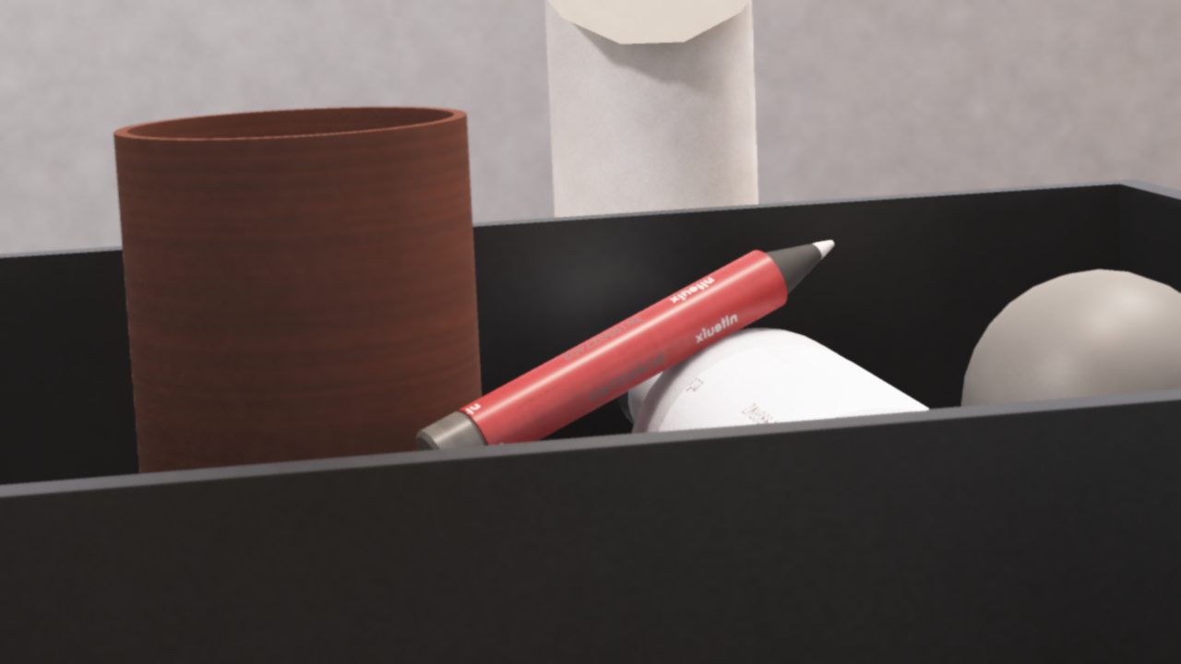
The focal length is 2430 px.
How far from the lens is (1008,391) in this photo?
568 millimetres

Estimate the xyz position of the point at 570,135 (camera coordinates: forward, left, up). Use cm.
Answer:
(76.9, 0.6, 6.2)

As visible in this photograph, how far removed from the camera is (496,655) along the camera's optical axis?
39.3 cm

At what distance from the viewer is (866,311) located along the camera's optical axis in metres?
0.702

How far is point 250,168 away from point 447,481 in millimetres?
163

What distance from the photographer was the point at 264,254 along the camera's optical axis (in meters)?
0.533

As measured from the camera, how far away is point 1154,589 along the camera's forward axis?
41.2cm

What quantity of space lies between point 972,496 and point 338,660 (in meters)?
0.108

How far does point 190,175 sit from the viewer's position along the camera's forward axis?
53.4 cm

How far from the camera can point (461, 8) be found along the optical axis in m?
3.717

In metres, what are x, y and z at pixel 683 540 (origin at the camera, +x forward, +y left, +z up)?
(0.395, -0.015, -0.034)

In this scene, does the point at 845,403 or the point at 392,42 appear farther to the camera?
the point at 392,42

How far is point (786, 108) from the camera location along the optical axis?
385.2cm

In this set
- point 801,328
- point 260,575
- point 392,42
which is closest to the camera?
point 260,575

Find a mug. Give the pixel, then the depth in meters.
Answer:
(296, 282), 0.534 meters

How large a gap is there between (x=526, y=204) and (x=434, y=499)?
3.408m

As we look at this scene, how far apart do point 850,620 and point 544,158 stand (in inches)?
133.66

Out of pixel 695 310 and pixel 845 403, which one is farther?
pixel 695 310
